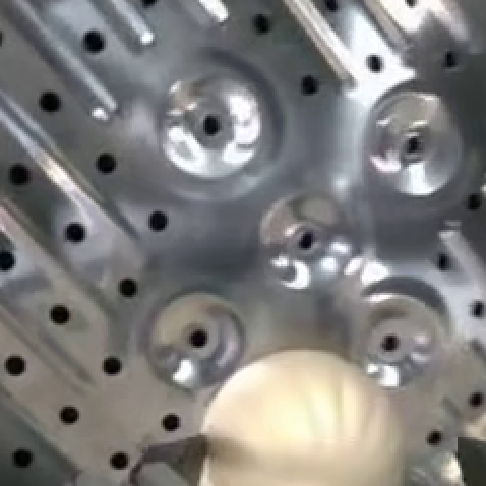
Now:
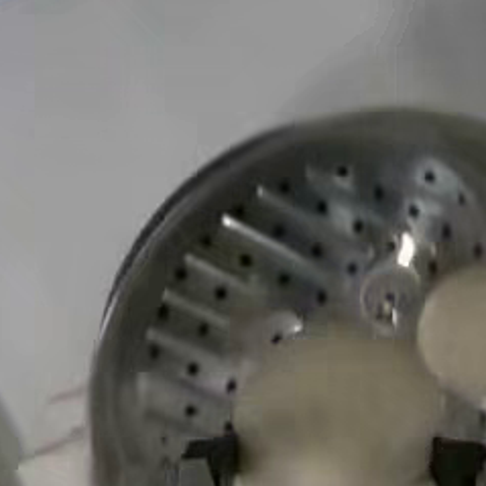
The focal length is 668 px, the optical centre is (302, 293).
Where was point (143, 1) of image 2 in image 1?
out of view
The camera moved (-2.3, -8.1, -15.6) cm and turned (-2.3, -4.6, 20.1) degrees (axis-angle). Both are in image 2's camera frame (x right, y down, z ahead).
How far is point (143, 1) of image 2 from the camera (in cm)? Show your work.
Same point in image 1: out of view, so can't triangulate
Estimated depth ≈ 47.3 cm
